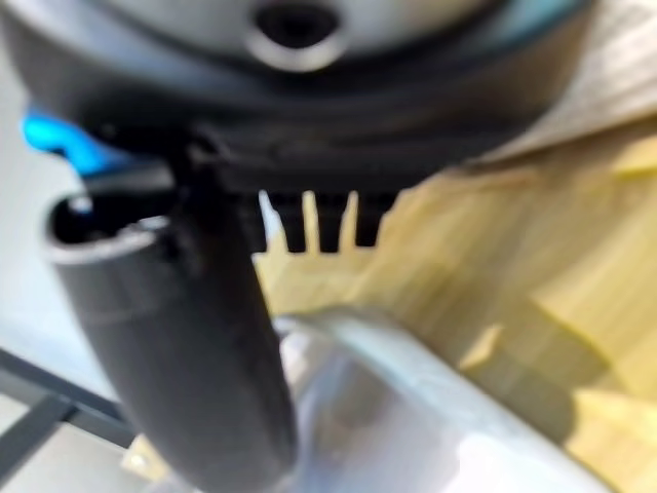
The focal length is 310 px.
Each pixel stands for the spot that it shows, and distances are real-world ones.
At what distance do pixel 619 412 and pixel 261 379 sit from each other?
0.293ft

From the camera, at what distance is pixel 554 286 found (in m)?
0.102

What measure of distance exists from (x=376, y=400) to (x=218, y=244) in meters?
0.101

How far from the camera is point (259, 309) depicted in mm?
76

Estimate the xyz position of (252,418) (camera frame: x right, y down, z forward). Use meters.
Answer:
(-0.020, 0.043, 0.081)

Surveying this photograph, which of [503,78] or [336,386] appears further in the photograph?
[336,386]

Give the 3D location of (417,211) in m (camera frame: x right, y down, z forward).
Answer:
(0.057, -0.028, 0.197)

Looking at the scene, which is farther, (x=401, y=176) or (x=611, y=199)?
(x=611, y=199)

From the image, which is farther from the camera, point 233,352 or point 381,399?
point 381,399

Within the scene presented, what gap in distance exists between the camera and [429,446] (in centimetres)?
10.6

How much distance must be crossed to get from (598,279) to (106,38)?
126 mm

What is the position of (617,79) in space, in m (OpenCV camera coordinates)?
(0.087, -0.053, 0.092)

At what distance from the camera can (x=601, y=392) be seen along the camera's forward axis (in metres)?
0.080

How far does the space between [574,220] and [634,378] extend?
5.3 cm

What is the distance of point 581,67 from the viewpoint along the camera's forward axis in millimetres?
98

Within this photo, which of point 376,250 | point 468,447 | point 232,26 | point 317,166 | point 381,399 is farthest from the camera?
point 376,250

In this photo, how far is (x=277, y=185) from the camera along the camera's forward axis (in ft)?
0.227

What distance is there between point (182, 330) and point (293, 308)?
0.199 metres

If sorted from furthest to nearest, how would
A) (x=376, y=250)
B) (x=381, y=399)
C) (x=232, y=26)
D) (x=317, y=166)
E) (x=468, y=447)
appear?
(x=376, y=250), (x=381, y=399), (x=468, y=447), (x=317, y=166), (x=232, y=26)

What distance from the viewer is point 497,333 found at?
113 millimetres

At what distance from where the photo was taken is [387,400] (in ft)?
0.408

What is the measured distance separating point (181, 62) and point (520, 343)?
119 millimetres

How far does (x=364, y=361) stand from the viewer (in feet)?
0.357
